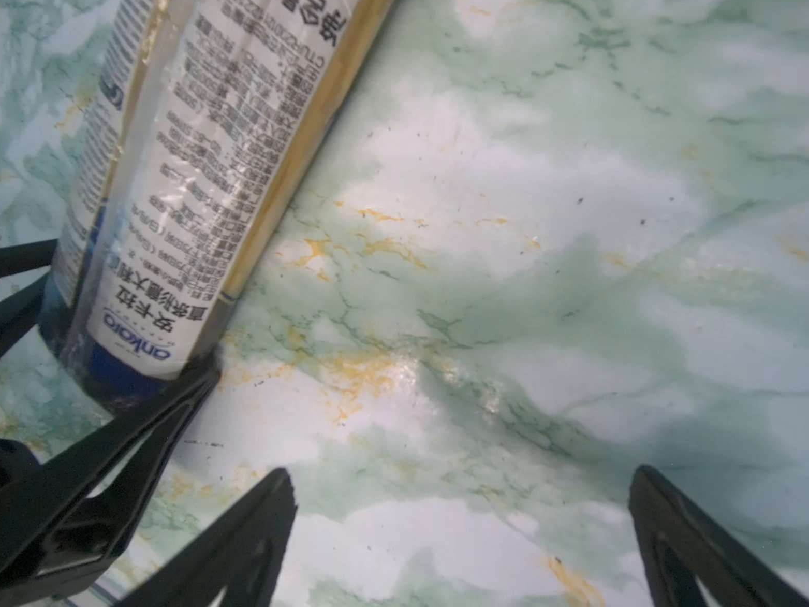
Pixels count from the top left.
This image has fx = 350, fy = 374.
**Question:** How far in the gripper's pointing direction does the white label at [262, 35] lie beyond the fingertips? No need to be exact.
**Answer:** About 6 cm.

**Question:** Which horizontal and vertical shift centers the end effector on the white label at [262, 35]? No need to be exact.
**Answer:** 5 cm left and 10 cm up, then it's aligned.

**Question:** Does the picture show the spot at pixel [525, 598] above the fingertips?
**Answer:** No.

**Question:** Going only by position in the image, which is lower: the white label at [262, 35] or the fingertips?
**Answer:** In the image, the fingertips appear lower than the white label at [262, 35].

